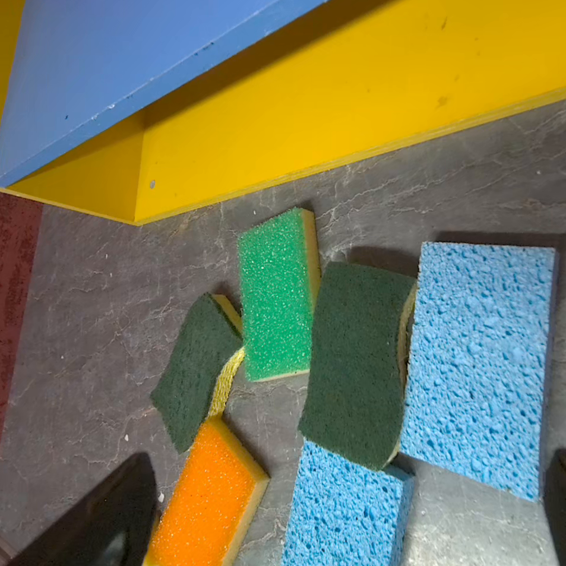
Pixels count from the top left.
> Would a line sliding down from the top of the photo reach the yellow underside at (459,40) before the light blue sponge at (479,342)?
Yes
> If a vertical line is drawn on the image halfway between the yellow underside and the yellow sponge at (222,483), is the yellow sponge at (222,483) to its left or right?
Left
> Suppose a haze effect is added that grows stronger toward the top of the picture; which of the yellow underside or the green sponge at (357,384) looks hazier?
The yellow underside
> Would a person facing the camera need to reach to their left to get the yellow underside?
Yes
> Which would be the incorrect pick if the instruction was 'take the one on the left in this view', the light blue sponge at (479,342) or the yellow sponge at (222,483)?
The light blue sponge
> Suppose someone rolled the green sponge at (357,384) directly at the light blue sponge at (479,342). Would it head toward the right or left of the photo?
Right
